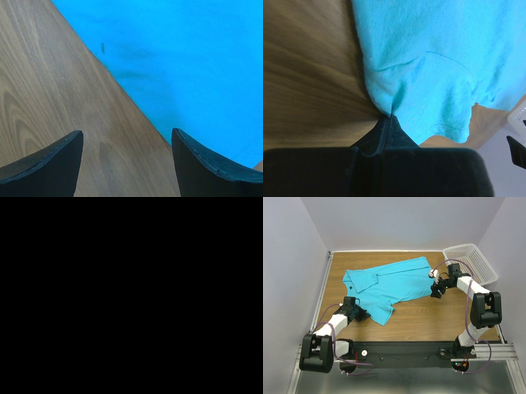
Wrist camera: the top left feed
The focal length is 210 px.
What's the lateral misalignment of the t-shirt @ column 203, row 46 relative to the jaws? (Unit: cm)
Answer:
Probably 7.1 centimetres right.
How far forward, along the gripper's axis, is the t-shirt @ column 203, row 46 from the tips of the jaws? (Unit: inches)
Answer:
3.6 inches or so.
